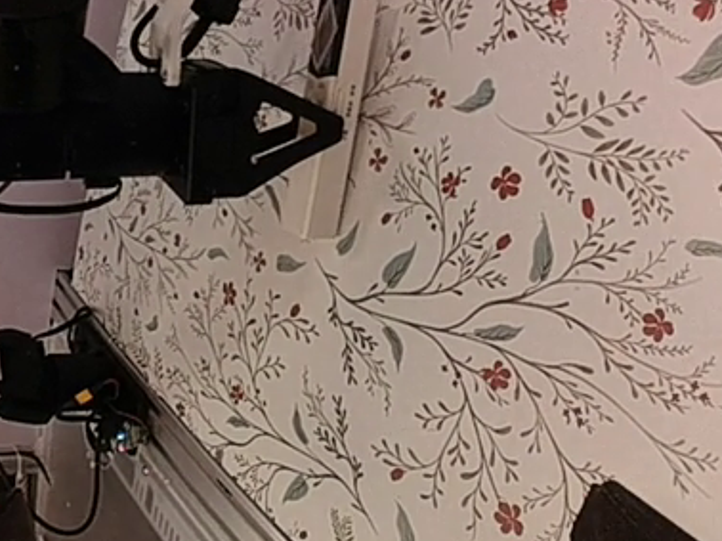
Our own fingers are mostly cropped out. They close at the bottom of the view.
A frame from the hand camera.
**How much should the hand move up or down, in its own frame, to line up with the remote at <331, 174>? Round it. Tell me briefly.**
It's 7 cm down.

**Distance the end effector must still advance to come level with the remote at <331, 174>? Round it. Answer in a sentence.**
The remote at <331, 174> lies ahead of the gripper tips, along the gripper axis, by 31 cm.

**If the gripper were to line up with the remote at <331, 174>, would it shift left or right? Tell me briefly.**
The remote at <331, 174> is positioned to the gripper's right.

